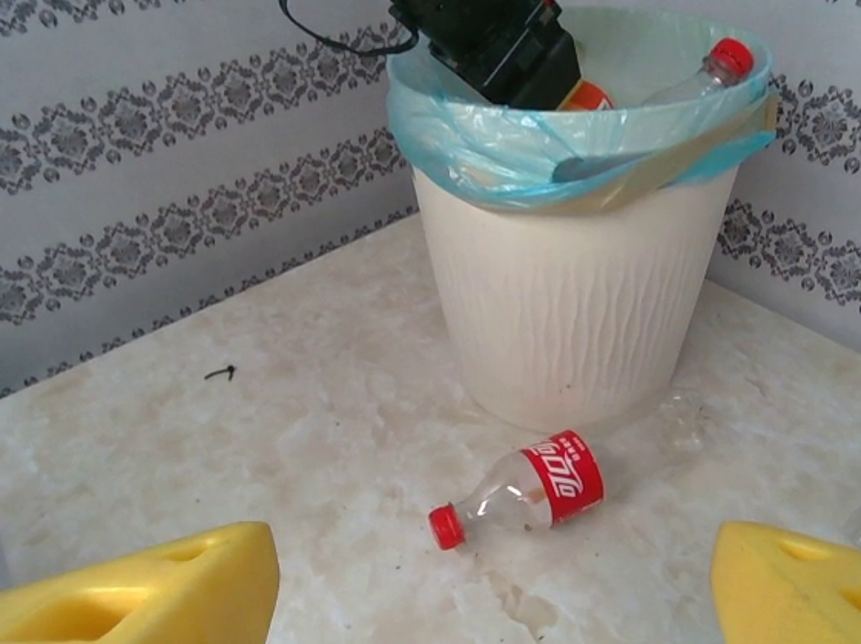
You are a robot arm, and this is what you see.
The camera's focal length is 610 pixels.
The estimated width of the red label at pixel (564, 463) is 0.043 m.
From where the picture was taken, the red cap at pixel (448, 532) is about 0.429 m away.
